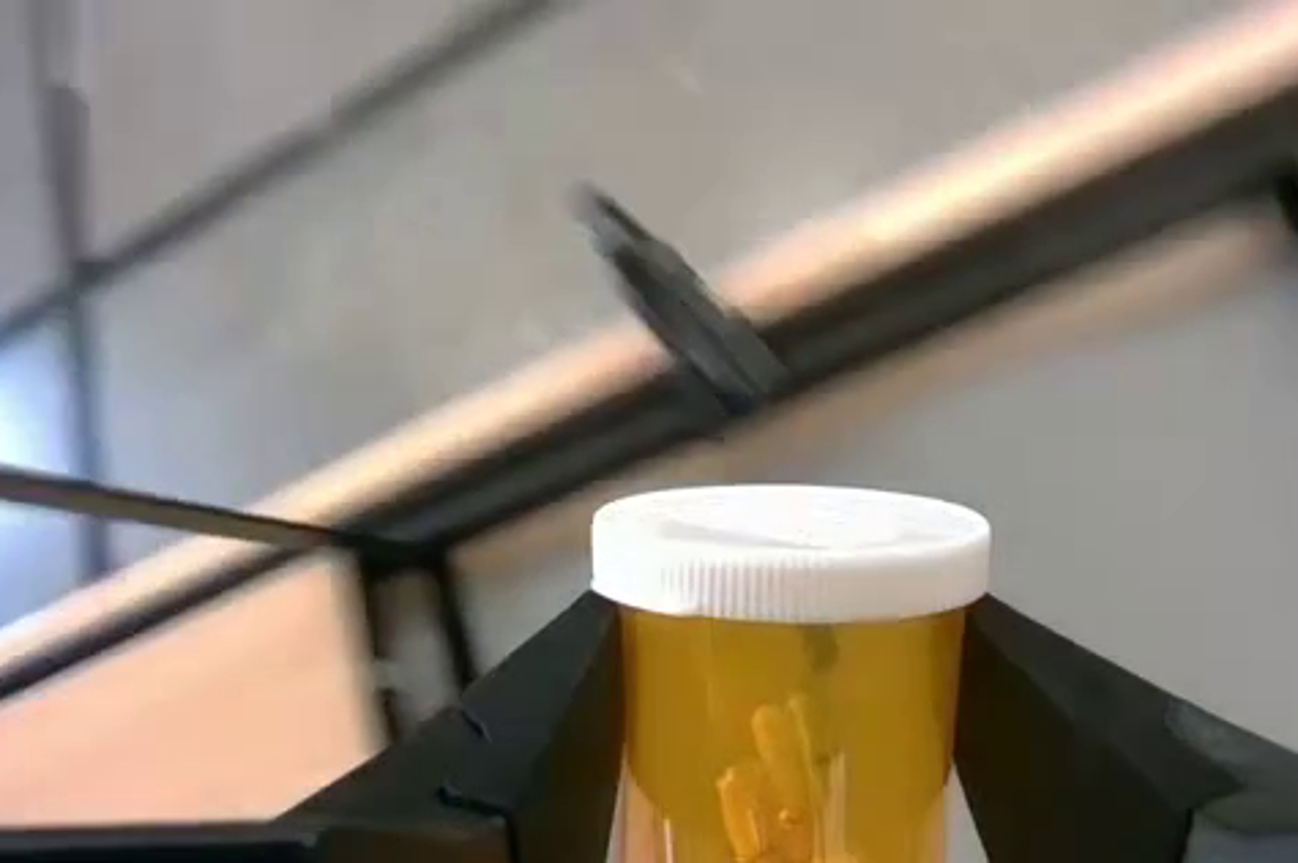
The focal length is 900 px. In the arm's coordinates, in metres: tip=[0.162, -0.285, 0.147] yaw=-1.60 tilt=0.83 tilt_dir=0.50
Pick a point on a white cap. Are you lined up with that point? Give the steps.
White cap: at (791, 547)
Spot straight below the gripper: (804, 639)
Error right in the image ≈ 0.008 m
Error up in the image ≈ 0.006 m
Image right, in the arm's axes = (cos(yaw), sin(yaw)) = (cos(-1.60), sin(-1.60)) = (-0.029, -1.000)
Image up, in the arm's axes = (-sin(yaw), cos(yaw)) = (1.000, -0.029)
Move = error right * image right + error up * image up = 0.008 * (-0.029, -1.000) + 0.006 * (1.000, -0.029) = (0.006, -0.008) m
New position = tip + move = (0.162, -0.285) + (0.006, -0.008) = (0.168, -0.293) m
Length of the move = sqrt(0.006^2 + (-0.008)^2) = 0.010 m
Lined up (within 0.02 m)? 0.010 < 0.02, so yes
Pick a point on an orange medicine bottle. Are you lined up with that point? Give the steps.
Orange medicine bottle: at (791, 779)
Spot straight below the gripper: (804, 639)
Error right in the image ≈ 0.004 m
Error up in the image ≈ -0.016 m
Image right, in the arm's axes = (cos(yaw), sin(yaw)) = (cos(-1.60), sin(-1.60)) = (-0.029, -1.000)
Image up, in the arm's axes = (-sin(yaw), cos(yaw)) = (1.000, -0.029)
Move = error right * image right + error up * image up = 0.004 * (-0.029, -1.000) + (-0.016) * (1.000, -0.029) = (-0.016, -0.004) m
New position = tip + move = (0.162, -0.285) + (-0.016, -0.004) = (0.146, -0.289) m
Length of the move = sqrt((-0.016)^2 + (-0.004)^2) = 0.016 m
Lined up (within 0.02 m)? 0.016 < 0.02, so yes
